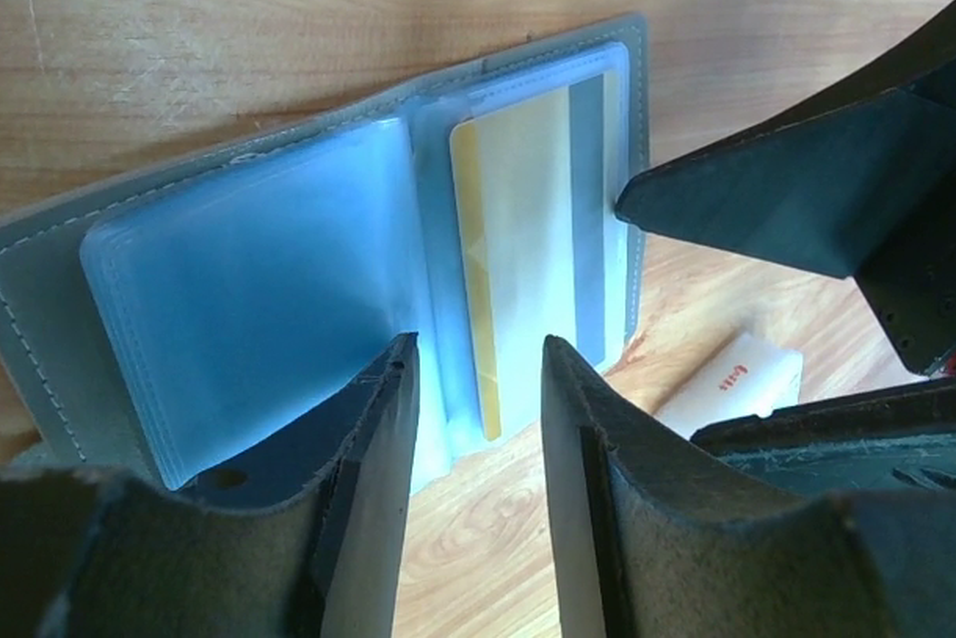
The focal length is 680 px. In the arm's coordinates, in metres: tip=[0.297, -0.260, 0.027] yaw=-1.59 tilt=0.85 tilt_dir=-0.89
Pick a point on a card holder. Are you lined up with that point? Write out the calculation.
Card holder: at (196, 289)
Where the gripper would land if it went straight down: (447, 330)
Offset right in the image ≈ -0.056 m
Offset up in the image ≈ 0.027 m
Image right, in the arm's axes = (cos(yaw), sin(yaw)) = (cos(-1.59), sin(-1.59)) = (-0.019, -1.000)
Image up, in the arm's axes = (-sin(yaw), cos(yaw)) = (1.000, -0.019)
Move = offset right × image right + offset up × image up = -0.056 × (-0.019, -1.000) + 0.027 × (1.000, -0.019) = (0.028, 0.055) m
New position = tip + move = (0.297, -0.260) + (0.028, 0.055) = (0.325, -0.205) m
Length of the move = √(0.028² + 0.055²) = 0.062 m
Lined up (within 0.02 m)? 0.062 ≥ 0.02, so no
